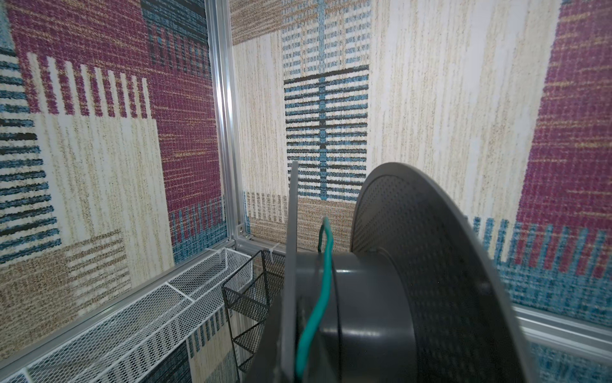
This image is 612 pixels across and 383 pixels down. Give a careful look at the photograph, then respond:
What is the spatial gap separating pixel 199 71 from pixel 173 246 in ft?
1.091

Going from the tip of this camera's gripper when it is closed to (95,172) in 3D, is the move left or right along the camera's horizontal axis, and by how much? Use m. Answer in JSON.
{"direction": "left", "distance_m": 0.279}

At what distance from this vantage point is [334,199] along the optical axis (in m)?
0.417

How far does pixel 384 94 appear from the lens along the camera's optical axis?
33.6 cm

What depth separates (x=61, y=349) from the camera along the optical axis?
0.257 metres

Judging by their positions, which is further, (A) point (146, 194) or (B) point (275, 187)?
(B) point (275, 187)

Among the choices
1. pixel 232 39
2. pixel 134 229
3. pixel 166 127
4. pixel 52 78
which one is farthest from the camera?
pixel 232 39

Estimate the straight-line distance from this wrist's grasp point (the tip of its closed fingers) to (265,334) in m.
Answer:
0.026

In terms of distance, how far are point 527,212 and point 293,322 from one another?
38.8 centimetres

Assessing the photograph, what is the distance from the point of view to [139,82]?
342 millimetres

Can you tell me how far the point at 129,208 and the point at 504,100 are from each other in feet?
1.820

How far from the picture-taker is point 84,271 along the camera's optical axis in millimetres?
300

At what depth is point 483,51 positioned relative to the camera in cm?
27.2

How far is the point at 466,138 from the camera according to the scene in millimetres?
300

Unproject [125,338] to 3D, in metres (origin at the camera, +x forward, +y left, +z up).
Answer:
(0.305, 0.240, -0.205)

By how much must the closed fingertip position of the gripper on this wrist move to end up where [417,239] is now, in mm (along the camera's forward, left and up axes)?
(5, -58, 27)

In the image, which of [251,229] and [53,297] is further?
[251,229]

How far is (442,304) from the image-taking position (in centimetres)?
8.3

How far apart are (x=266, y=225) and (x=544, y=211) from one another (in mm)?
462

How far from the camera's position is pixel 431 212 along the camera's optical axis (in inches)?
3.59

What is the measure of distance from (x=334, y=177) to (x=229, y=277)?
0.264 m

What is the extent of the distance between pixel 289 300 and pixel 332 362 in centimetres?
4.7

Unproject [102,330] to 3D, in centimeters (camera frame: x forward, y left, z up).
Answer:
(28.8, 25.6, -18.3)

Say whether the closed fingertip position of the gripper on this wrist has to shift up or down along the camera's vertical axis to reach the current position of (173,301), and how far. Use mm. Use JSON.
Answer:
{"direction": "down", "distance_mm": 134}

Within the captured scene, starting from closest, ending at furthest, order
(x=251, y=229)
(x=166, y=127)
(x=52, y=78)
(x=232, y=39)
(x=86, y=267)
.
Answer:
(x=52, y=78) → (x=86, y=267) → (x=166, y=127) → (x=232, y=39) → (x=251, y=229)

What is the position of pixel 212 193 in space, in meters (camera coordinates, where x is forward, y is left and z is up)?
(0.489, 0.186, -0.018)

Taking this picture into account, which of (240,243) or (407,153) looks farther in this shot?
(240,243)
